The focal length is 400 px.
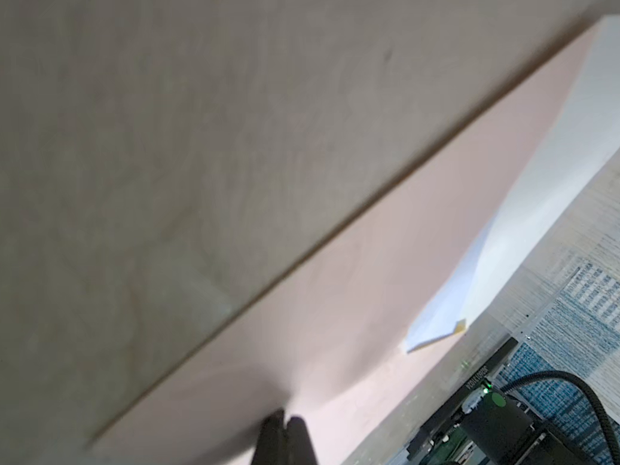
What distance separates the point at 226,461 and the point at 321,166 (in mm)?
72

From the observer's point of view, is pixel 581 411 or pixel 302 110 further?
pixel 581 411

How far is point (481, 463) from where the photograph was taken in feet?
1.45

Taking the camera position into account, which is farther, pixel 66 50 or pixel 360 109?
pixel 360 109

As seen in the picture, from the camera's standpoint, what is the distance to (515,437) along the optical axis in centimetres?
43.1

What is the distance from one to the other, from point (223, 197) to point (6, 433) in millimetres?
33

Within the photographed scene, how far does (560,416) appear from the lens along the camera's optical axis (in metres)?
0.74

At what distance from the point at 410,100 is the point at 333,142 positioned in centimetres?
1.3

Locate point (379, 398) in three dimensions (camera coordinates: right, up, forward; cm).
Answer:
(2.8, -6.4, 17.3)

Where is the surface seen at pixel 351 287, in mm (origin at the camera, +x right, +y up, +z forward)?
(8, -10, 80)

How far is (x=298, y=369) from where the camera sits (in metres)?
0.09

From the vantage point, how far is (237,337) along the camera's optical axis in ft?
0.20

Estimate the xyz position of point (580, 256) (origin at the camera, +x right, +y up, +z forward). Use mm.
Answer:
(346, -26, 545)

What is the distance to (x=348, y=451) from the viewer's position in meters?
0.21

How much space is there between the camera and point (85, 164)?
3.0 cm

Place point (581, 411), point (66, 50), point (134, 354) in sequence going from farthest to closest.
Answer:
point (581, 411)
point (134, 354)
point (66, 50)

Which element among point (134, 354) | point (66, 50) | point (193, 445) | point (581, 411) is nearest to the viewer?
point (66, 50)

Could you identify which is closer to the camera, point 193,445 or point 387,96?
point 387,96

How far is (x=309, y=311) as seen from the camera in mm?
74

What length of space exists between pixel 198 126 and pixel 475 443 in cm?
49.6

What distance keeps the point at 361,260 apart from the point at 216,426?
0.130ft

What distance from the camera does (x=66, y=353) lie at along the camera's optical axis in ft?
0.13

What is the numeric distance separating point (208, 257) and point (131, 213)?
12 millimetres
